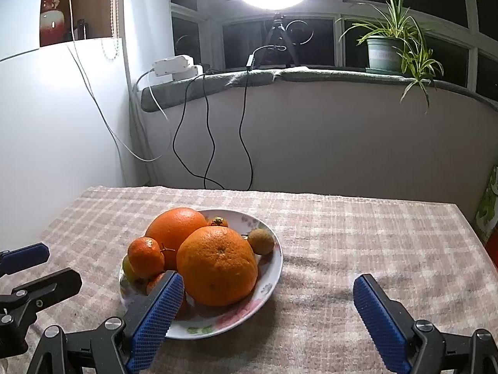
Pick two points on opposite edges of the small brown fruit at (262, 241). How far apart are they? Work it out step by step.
Real size ≈ 2.8 cm
Opposite edges: (255, 229), (269, 254)
Apparent size = √((269 - 255)² + (254 - 229)²) = 29 px
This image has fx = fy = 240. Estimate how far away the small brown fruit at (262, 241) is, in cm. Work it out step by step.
Distance from the camera = focal length · real size / apparent size = 240 · 2.8 / 29 = 23.2 cm
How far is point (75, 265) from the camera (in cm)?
26.5
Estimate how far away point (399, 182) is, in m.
0.615
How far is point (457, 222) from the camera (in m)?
0.292
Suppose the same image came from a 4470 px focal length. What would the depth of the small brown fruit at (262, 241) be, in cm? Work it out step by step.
Distance from the camera = focal length · real size / apparent size = 4470 · 2.8 / 29 = 431.6 cm
